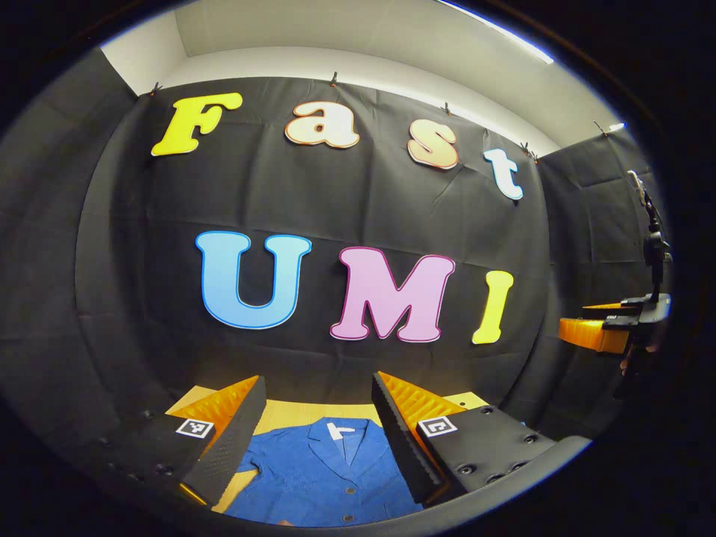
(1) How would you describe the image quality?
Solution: Fisheye distortion with dark corners, fairly clear
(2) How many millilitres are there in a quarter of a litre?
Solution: There are 250 millilitres in a quarter of a litre.
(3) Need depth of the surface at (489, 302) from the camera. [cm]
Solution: Around 79.3 cm.
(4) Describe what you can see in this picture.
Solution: A fisheye view shows a gripper's two black and orange fingers over a blue button-up garment on a light wooden surface, with colourful letters on a black curtain behind and another orange-tipped gripper at the right.
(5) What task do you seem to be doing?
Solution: Probably folding or handling a garment
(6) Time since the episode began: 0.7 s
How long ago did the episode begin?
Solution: The episode began 0.7 seconds ago.
